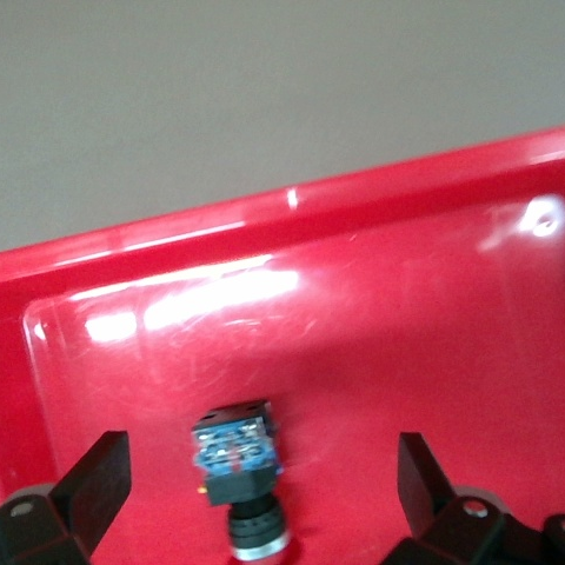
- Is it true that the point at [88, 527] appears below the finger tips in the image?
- Yes.
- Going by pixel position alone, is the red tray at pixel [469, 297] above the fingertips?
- Yes.
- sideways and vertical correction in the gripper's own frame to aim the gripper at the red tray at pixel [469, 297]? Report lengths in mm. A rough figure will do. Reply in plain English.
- Shift 96 mm to the right and 52 mm up.
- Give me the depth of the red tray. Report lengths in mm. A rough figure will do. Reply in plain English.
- Close to 221 mm.
